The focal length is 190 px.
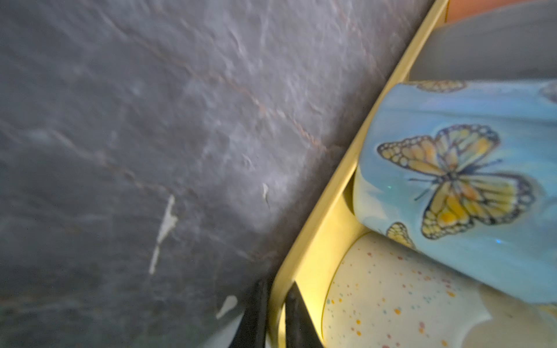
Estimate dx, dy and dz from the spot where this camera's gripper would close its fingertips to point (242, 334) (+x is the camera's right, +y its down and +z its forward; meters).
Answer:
(-0.010, -0.004, -0.033)

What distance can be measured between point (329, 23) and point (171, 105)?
0.279 ft

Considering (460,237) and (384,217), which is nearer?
(460,237)

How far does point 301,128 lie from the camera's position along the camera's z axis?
0.096m

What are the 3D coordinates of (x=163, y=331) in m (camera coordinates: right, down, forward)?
(-0.042, 0.053, 0.072)

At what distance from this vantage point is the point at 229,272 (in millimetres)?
85

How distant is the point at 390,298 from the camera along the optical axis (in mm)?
100

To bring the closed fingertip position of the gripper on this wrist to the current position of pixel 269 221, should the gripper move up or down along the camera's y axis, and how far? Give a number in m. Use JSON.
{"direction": "up", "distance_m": 0.031}

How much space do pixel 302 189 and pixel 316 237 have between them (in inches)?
0.93

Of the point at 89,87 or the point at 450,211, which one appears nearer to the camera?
the point at 89,87

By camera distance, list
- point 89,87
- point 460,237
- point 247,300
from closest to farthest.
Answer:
point 89,87 → point 460,237 → point 247,300

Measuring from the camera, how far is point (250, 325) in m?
0.065

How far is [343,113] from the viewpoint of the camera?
114mm

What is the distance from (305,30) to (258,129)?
48 millimetres

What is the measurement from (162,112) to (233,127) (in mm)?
24

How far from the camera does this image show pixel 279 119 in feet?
0.287

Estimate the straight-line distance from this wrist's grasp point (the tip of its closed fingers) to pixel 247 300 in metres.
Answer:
0.014

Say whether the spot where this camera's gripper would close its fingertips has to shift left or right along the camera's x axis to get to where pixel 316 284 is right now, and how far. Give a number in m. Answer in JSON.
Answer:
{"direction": "right", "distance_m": 0.023}

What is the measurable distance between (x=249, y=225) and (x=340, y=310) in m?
0.074

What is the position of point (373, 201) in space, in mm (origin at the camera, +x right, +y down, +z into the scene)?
(49, 11, 98)

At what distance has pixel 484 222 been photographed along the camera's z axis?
0.216ft

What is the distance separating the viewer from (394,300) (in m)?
0.099

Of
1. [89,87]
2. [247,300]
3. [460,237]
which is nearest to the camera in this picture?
[89,87]

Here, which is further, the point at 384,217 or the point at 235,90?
the point at 384,217

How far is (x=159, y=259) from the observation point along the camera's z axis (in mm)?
67

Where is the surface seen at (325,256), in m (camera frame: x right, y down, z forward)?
(0.028, 0.042, 0.111)

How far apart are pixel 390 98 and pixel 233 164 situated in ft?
0.300
